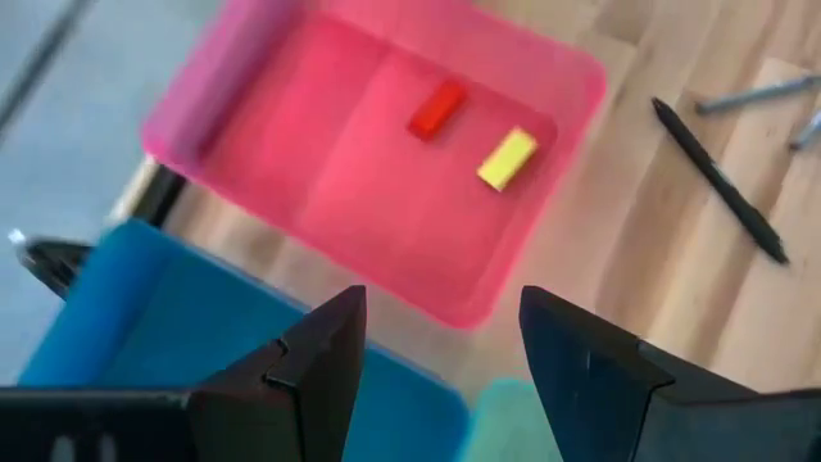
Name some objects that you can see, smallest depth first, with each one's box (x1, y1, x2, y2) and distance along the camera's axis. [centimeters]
black pen: [653, 98, 789, 264]; 28.6 cm
yellow block: [477, 127, 537, 191]; 31.0 cm
blue plastic tray: [19, 222, 468, 462]; 31.7 cm
red block: [408, 81, 467, 141]; 32.0 cm
pink plastic tray: [144, 0, 605, 327]; 33.8 cm

